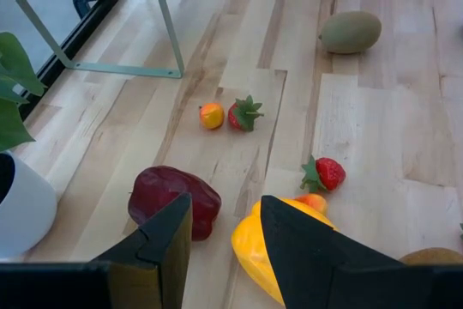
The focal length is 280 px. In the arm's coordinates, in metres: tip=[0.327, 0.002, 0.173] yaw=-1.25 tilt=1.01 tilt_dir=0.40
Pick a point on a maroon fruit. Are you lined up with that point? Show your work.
Maroon fruit: pixel (159, 188)
Going straight down, the gripper lands at: (236, 294)
Gap right in the picture ≈ -0.060 m
Gap up in the picture ≈ 0.074 m
Picture right, in the arm's axes = (cos(yaw), sin(yaw)) = (cos(-1.25), sin(-1.25)) = (0.315, -0.949)
Picture up, in the arm's axes = (-sin(yaw), cos(yaw)) = (0.949, 0.315)
Move = gap right × picture right + gap up × picture up = -0.060 × (0.315, -0.949) + 0.074 × (0.949, 0.315) = (0.051, 0.080) m
Goal = tip + move = (0.327, 0.002) + (0.051, 0.080) = (0.378, 0.082) m
Length of the move = √(0.051² + 0.080²) = 0.095 m
Lined up (within 0.02 m)? 0.095 ≥ 0.02, so no
